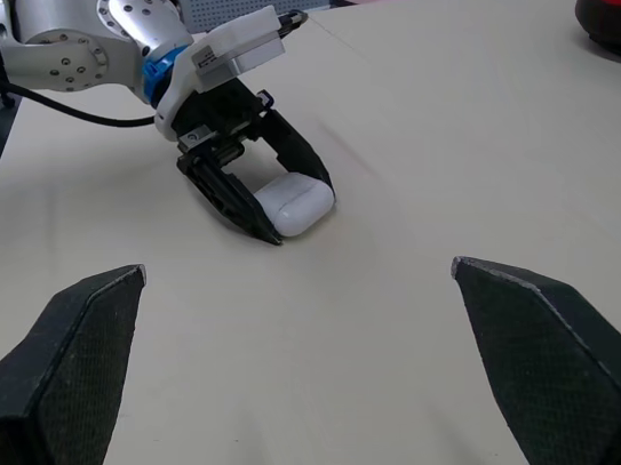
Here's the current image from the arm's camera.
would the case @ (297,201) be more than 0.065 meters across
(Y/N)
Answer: N
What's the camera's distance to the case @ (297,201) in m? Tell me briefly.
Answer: Somewhere near 0.308 meters.
